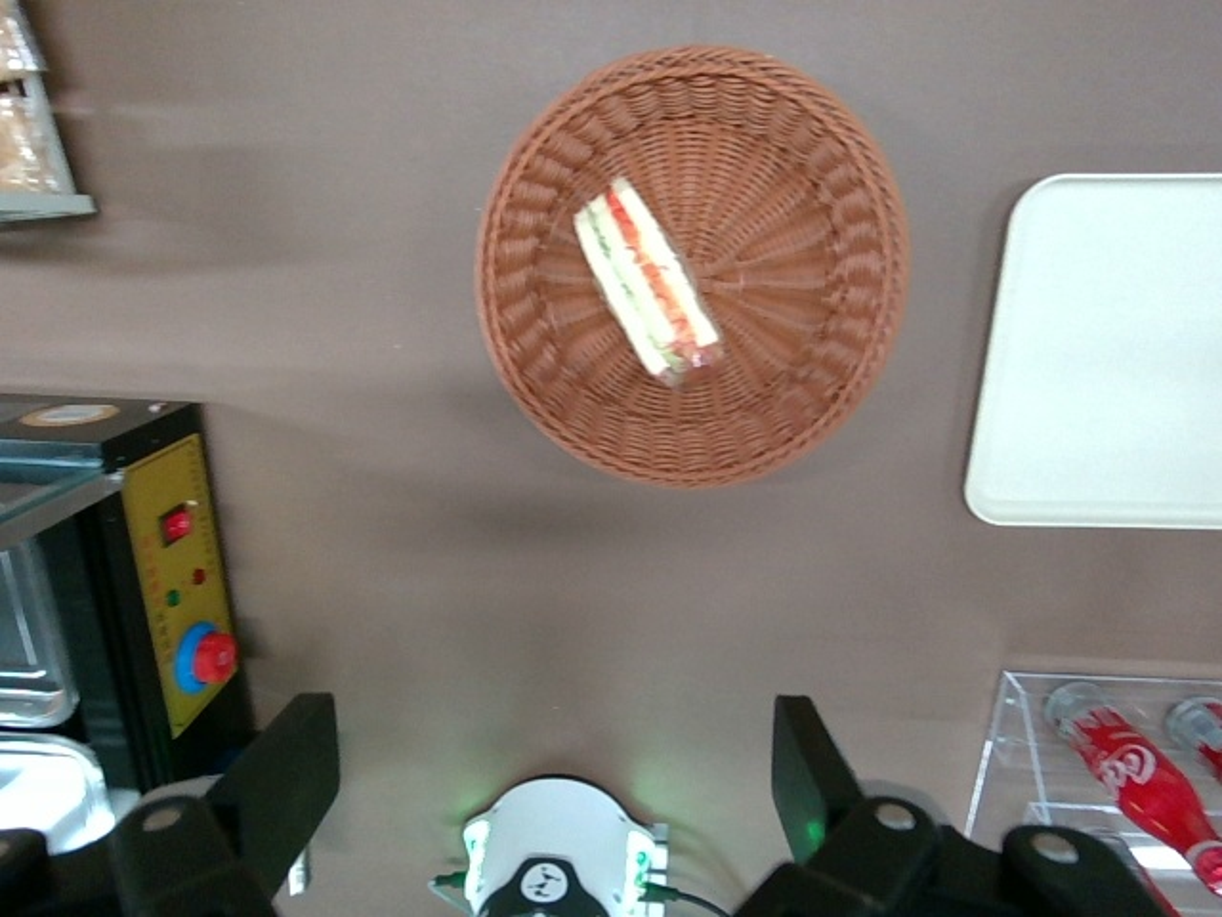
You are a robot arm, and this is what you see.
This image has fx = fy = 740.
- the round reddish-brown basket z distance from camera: 55.5 centimetres
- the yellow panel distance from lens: 56.9 centimetres
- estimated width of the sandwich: 5.2 centimetres
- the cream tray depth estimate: 55.5 centimetres
